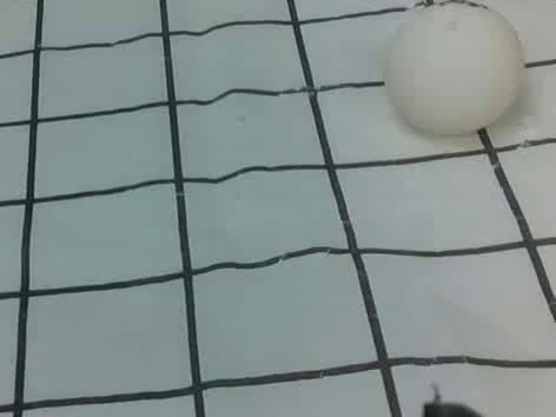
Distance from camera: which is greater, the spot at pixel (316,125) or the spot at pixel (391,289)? spot at pixel (316,125)
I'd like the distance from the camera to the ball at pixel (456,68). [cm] 32.3
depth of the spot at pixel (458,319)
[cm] 29.6
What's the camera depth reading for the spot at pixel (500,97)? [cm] 33.0
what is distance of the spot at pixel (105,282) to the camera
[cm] 30.7
